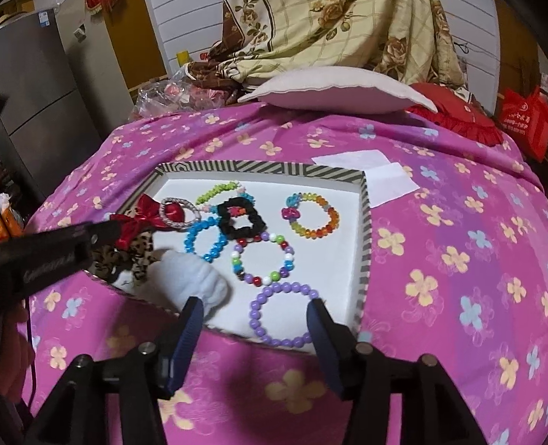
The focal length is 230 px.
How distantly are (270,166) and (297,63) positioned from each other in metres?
0.650

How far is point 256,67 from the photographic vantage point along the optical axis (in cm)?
70.0

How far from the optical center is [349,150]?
0.391 metres

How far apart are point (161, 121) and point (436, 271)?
856 millimetres

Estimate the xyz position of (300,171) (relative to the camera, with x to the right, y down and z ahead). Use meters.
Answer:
(0.037, -0.068, 0.307)

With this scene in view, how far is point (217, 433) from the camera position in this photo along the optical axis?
12.3 centimetres

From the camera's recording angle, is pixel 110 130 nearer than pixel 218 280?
No

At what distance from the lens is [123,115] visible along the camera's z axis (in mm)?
1292

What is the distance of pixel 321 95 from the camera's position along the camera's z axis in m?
0.423

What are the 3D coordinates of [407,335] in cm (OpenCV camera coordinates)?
(12.4, 9.7, 16.7)

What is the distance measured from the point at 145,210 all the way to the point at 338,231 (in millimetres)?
255

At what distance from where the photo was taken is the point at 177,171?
0.366m

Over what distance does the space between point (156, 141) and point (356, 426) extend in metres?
0.686

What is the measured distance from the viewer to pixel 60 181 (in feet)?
2.966

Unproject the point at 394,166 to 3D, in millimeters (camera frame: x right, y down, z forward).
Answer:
(193, -93, 330)

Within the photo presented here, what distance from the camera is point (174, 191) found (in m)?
0.356

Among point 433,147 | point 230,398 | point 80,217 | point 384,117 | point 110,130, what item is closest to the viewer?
point 230,398

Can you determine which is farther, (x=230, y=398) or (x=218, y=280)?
(x=218, y=280)

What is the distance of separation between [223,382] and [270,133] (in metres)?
0.437

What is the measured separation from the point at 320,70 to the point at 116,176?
0.534 m

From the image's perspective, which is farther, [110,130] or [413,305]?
[110,130]

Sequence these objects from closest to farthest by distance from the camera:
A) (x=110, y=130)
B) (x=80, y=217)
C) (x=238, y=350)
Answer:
(x=238, y=350), (x=80, y=217), (x=110, y=130)

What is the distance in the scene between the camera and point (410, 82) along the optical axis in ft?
2.163
